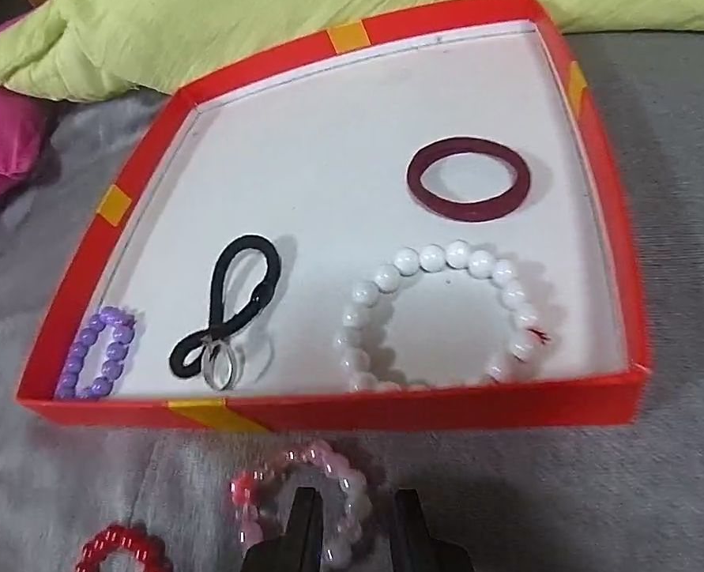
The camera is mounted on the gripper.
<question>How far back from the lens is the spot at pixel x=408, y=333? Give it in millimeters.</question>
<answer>about 160 mm</answer>
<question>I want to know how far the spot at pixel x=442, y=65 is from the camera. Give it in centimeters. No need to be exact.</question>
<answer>about 27 cm</answer>
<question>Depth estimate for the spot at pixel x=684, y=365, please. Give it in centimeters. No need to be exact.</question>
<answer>about 12 cm</answer>
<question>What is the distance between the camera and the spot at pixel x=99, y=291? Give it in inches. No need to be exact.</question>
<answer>about 10 in</answer>
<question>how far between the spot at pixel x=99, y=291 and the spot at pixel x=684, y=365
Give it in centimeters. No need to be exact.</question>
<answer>about 29 cm</answer>
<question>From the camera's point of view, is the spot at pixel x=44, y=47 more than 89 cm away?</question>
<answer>no</answer>
